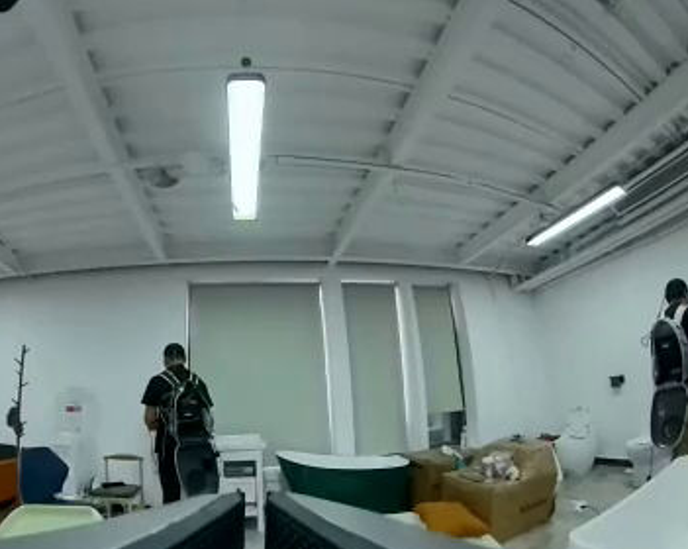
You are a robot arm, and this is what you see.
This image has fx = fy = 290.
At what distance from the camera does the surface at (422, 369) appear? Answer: The surface at (422, 369) sits about 361 cm away.
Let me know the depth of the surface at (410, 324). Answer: About 384 cm from the camera.
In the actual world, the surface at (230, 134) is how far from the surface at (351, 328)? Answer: 262 cm or so.
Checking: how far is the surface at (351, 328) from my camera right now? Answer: I'd say 364 cm.
